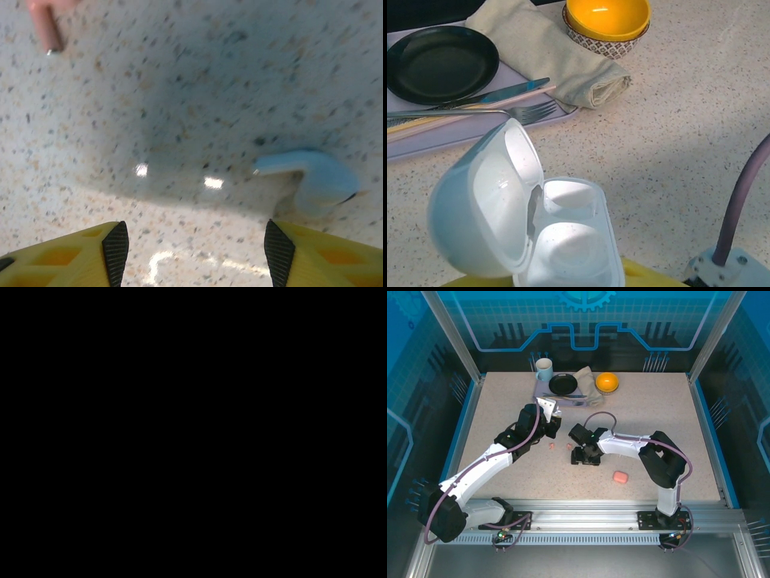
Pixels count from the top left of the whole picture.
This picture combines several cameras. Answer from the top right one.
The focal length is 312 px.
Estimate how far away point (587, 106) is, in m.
0.367
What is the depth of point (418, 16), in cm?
46.5
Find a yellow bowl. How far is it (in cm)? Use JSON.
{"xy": [607, 6], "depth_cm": 44.3}
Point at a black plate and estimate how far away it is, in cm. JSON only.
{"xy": [440, 62], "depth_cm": 41.8}
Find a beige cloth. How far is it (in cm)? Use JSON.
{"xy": [544, 48], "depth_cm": 42.5}
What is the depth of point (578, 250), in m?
0.071
